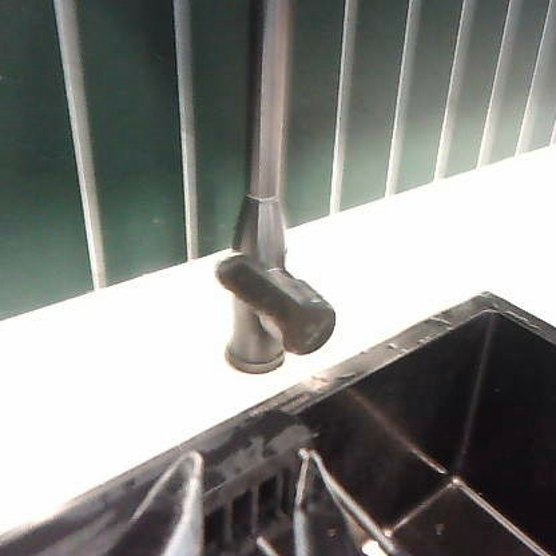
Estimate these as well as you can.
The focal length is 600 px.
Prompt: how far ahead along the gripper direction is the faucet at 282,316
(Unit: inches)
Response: Looks like 9.5 inches.

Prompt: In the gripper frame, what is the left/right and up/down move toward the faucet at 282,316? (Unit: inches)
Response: The gripper should go 0.4 inches left and 5.8 inches down.

